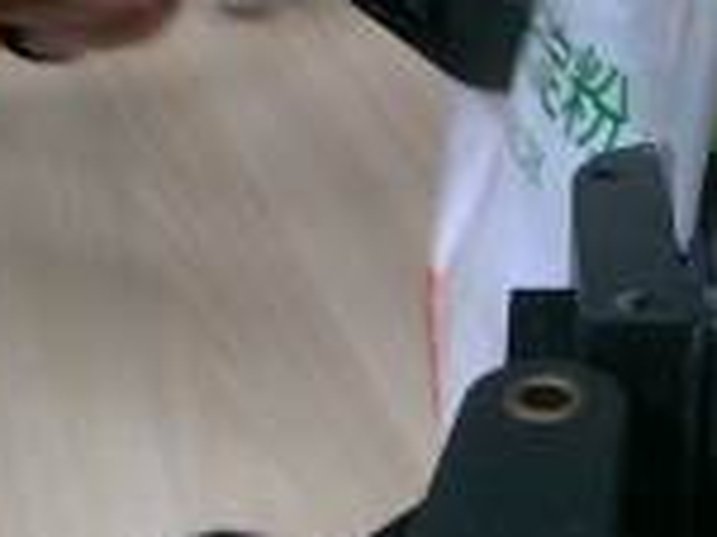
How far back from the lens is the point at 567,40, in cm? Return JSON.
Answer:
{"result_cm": 13.6}
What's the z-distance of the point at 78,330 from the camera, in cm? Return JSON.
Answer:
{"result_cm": 30.7}
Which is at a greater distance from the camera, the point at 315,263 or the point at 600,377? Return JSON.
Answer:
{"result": "point at 315,263"}
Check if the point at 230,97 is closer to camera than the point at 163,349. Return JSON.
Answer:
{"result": false}
